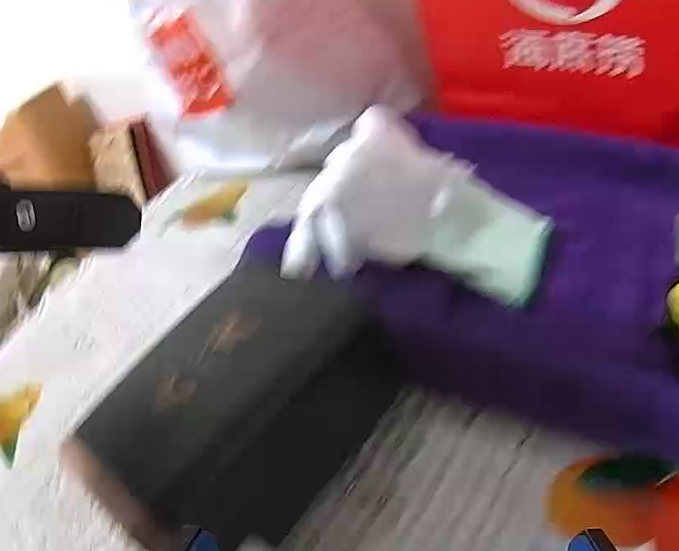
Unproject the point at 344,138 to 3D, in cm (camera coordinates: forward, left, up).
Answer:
(40.6, -0.2, 11.2)

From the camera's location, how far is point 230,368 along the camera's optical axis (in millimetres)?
175

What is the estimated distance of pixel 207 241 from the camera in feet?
1.288

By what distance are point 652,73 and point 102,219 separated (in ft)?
1.072

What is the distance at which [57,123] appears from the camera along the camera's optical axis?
0.806 meters

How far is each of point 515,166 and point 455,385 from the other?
0.650 ft

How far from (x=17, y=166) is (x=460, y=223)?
1011 millimetres

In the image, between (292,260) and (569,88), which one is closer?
(292,260)

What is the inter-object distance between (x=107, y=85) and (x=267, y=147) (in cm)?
55.3

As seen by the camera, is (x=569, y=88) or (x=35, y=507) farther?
(x=569, y=88)

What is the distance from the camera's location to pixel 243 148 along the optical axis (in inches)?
17.30

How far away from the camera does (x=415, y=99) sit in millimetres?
420

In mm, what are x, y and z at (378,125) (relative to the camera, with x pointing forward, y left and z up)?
(262, -19, 80)

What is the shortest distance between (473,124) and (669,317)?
21.1 centimetres

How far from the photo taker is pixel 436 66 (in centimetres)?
38.2

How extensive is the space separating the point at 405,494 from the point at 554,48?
0.304 meters

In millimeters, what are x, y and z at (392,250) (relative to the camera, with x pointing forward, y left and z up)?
(253, -26, 13)

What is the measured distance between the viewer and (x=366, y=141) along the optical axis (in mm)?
252

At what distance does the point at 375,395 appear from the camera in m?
0.206

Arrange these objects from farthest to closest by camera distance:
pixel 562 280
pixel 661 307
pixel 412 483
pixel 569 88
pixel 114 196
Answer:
pixel 569 88, pixel 562 280, pixel 661 307, pixel 412 483, pixel 114 196

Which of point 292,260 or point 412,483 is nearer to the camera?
point 412,483

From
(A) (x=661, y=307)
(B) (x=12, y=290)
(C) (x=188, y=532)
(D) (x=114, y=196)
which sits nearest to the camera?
(C) (x=188, y=532)

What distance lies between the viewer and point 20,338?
1.251ft
